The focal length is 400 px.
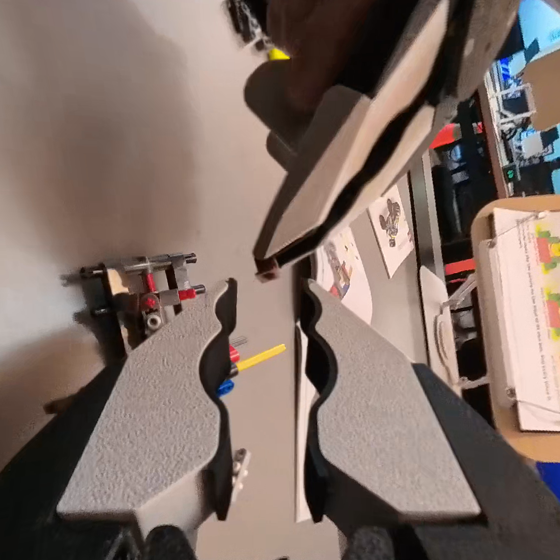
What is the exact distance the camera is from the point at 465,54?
0.167 m

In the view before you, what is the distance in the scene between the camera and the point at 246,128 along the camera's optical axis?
0.304 meters

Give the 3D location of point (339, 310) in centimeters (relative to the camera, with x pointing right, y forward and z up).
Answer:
(1.7, 11.3, -1.0)

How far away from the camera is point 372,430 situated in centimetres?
7.4

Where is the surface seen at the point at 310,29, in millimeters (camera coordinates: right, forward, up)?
(11, 157, 90)

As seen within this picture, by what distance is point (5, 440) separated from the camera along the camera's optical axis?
0.129 meters

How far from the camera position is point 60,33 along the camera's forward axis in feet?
0.623

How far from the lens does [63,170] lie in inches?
6.86

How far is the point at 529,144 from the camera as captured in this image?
4.616m

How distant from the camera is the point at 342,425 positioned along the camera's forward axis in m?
0.076

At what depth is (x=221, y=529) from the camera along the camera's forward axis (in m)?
0.197

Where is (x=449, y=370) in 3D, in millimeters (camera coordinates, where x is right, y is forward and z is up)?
(269, 634, -152)
